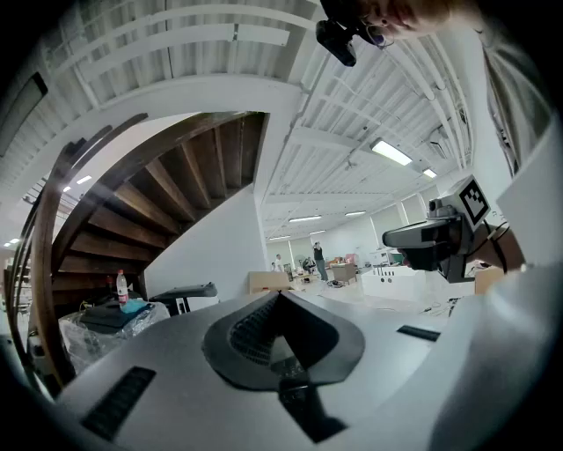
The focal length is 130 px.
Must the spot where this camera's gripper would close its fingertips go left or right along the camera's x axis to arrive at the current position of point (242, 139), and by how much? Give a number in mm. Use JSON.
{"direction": "left", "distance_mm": 359}

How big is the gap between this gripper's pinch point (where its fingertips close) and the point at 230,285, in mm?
1786

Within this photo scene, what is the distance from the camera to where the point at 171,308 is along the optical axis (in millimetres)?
888

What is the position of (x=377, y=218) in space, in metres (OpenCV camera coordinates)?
(4.265, -0.246, 5.012)

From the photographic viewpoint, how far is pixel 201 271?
1.512 meters

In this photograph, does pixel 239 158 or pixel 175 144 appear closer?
pixel 175 144

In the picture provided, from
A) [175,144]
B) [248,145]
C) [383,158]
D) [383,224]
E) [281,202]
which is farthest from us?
[383,224]

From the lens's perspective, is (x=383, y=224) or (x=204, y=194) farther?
(x=383, y=224)

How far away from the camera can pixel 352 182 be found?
2719 millimetres

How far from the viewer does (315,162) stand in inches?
75.92

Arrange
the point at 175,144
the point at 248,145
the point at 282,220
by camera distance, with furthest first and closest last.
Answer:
1. the point at 282,220
2. the point at 248,145
3. the point at 175,144

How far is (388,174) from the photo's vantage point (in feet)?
8.309

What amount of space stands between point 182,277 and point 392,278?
3.585 m

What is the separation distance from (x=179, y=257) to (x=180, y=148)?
137.1cm

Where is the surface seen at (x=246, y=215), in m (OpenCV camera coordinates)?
(-0.486, -0.122, 1.919)

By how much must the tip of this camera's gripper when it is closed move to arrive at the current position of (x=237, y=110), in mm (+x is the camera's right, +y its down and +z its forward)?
(-323, -891, 671)

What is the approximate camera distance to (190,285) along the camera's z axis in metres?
1.301

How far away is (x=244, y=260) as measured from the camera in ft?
5.754

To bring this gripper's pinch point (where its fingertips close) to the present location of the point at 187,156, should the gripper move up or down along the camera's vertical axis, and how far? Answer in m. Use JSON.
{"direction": "up", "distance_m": 0.550}

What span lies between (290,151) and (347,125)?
80.5 cm

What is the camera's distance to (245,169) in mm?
1723

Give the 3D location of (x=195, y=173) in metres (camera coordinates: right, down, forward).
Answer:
(-0.747, -0.451, 1.027)

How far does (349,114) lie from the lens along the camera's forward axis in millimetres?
1165

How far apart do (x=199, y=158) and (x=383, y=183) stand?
4.040 metres

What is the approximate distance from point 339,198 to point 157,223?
368.4cm

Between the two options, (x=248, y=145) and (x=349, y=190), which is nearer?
(x=248, y=145)

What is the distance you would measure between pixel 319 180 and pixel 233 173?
1630mm
